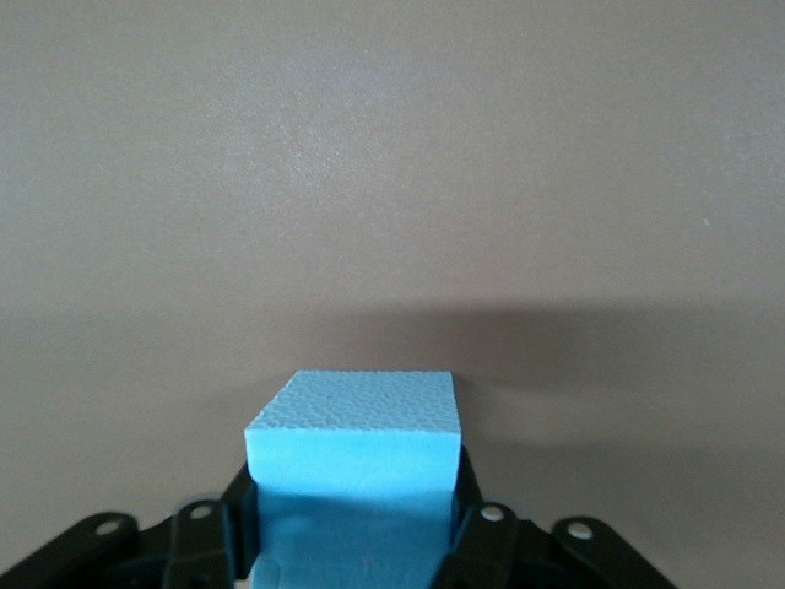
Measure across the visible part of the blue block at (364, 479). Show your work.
Real size ≈ 5.5 cm
Endpoints: (254, 479), (455, 479)
Size in the image = 455 − 254 = 201 px
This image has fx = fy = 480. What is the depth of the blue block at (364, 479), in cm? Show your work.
Depth = focal length × real size / size in the image = 480 × 5.5 / 201 = 13.1 cm
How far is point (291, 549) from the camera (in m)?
0.13
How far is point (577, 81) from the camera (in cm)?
16.7
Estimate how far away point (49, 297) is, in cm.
18.8
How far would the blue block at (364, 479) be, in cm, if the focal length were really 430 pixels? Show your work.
Depth = focal length × real size / size in the image = 430 × 5.5 / 201 = 11.8 cm
